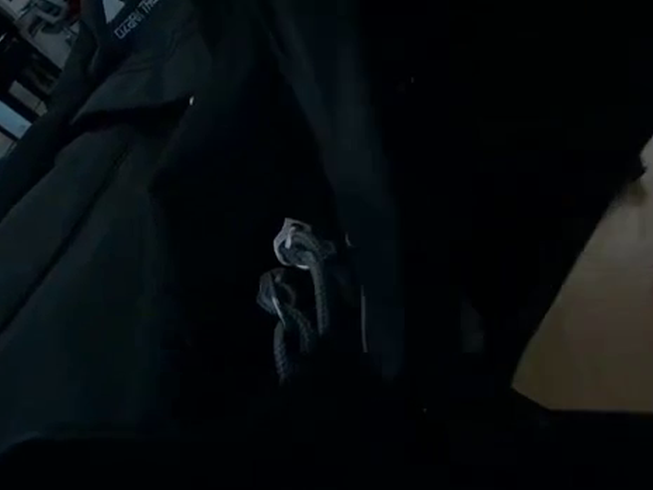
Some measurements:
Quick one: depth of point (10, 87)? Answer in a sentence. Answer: Point (10, 87) sits about 305.6 cm away.
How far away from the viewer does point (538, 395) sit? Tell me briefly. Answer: Around 15.4 cm.
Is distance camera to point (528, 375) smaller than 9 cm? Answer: no
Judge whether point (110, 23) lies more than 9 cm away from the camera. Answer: yes
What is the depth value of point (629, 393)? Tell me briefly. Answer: Roughly 14.2 cm from the viewpoint.
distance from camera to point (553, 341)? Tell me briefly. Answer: 16.1 cm from the camera.
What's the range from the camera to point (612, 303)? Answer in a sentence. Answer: Point (612, 303) sits about 15.7 cm away.
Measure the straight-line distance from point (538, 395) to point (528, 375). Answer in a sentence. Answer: I'd say 0.7 cm.
